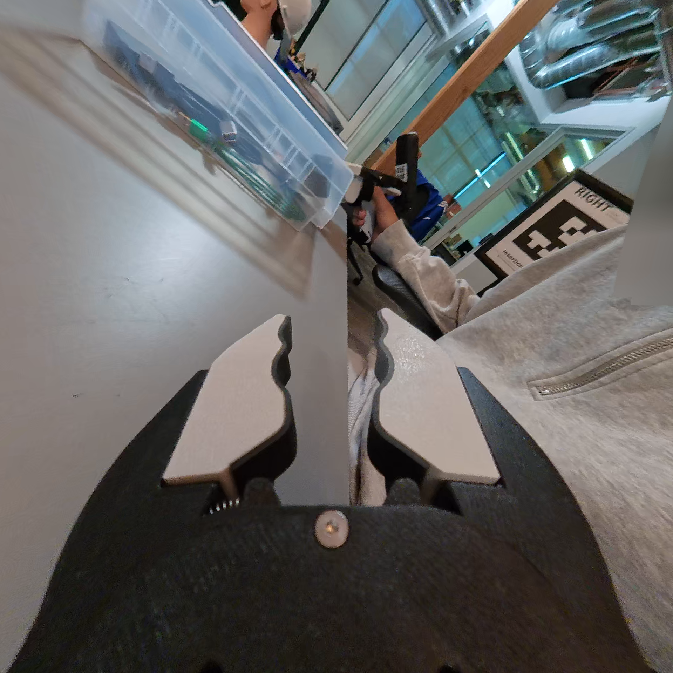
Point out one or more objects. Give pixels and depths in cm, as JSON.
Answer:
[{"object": "bin", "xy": [255, 120], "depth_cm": 32.2}]

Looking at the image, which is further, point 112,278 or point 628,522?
point 628,522

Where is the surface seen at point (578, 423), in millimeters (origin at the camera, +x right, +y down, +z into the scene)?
(194, 70, 227)

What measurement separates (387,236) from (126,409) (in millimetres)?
504

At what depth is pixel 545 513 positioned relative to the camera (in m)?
0.056

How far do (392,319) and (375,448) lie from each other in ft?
0.191

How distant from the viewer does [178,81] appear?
291 mm

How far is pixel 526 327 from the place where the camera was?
1.013 ft

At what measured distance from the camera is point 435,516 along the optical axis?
0.051 m

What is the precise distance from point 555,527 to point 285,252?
0.313m

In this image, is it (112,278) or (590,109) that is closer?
(112,278)

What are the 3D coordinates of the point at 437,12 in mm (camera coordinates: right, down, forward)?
(1510, -4835, 4217)

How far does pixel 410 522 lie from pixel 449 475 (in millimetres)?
17

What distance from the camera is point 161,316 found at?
0.160 metres

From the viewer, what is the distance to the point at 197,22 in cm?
25.9

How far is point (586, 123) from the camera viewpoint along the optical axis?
280.9 cm

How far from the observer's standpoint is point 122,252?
0.546ft

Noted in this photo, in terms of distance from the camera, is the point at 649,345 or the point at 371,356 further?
the point at 371,356
